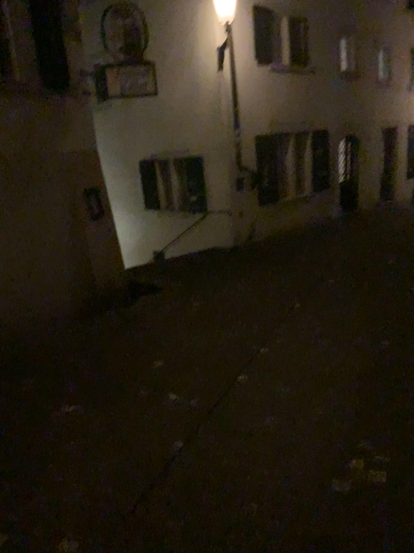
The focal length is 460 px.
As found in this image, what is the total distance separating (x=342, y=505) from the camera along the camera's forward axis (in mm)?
2236

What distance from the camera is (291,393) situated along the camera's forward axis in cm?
358

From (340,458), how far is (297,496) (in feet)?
1.48

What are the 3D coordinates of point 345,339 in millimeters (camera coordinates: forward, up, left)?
(4707, -702, -1423)

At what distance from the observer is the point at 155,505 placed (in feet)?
7.70

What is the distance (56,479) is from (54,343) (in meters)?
2.46

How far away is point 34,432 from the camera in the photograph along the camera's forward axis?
10.2 feet

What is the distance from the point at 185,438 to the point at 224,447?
0.94 feet

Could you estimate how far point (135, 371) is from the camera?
414cm

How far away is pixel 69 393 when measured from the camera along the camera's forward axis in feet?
12.2

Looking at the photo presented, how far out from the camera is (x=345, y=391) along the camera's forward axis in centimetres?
353

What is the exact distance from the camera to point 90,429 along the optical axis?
3.13 meters

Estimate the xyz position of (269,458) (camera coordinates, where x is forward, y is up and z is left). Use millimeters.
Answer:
(2689, -1095, -371)

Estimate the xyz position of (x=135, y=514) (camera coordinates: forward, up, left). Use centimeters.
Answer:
(229, -121, 35)

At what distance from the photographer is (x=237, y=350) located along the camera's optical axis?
15.3 ft

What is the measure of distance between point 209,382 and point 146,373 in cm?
59

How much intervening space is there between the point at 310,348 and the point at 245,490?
7.75 feet
